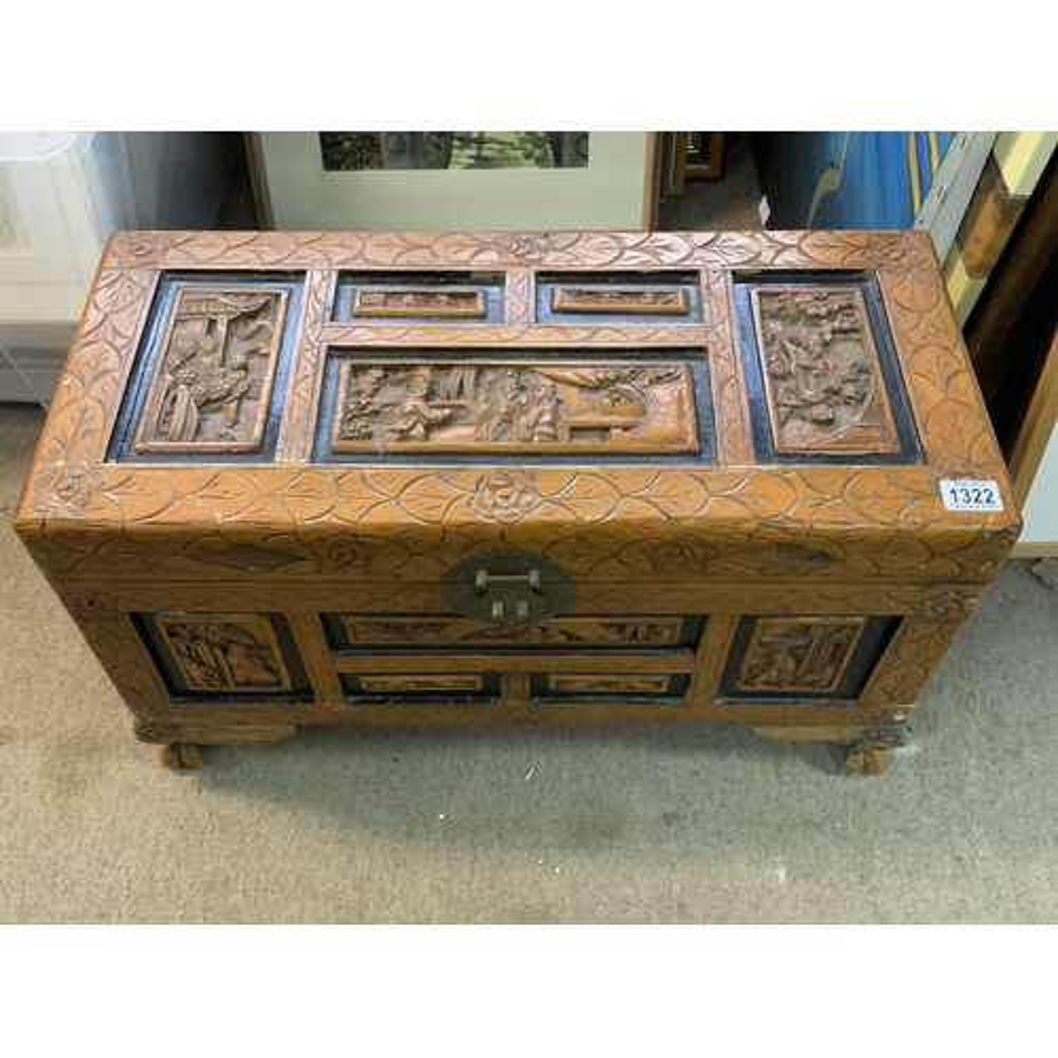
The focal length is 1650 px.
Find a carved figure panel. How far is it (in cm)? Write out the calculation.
Pixel: (513, 407)
Endpoints: (339, 407), (695, 411)
Size in the image = √((695 − 339)² + (411 − 407)²) = 356 px
Physical size ≈ 27.7 cm
Depth = focal length × physical size / size in the image = 1650 × 27.7 / 356 = 128.4 cm
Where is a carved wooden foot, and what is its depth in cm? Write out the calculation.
Pixel: (855, 737)
Endpoints: (754, 728), (904, 743)
Size in the image = √((904 − 754)² + (743 − 728)²) = 151 px
Physical size ≈ 13.1 cm
Depth = focal length × physical size / size in the image = 1650 × 13.1 / 151 = 143.1 cm
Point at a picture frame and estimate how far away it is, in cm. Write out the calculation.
Pixel: (453, 191)
Endpoints: (254, 191), (652, 191)
Size in the image = 652 − 254 = 398 px
Physical size ≈ 42.3 cm
Depth = focal length × physical size / size in the image = 1650 × 42.3 / 398 = 175.4 cm
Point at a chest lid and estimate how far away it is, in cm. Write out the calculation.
Pixel: (517, 411)
Endpoints: (51, 411), (982, 411)
Size in the image = 982 − 51 = 931 px
Physical size ≈ 72.1 cm
Depth = focal length × physical size / size in the image = 1650 × 72.1 / 931 = 127.8 cm
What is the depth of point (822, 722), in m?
1.413
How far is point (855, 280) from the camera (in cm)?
136.0
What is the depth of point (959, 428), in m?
1.261
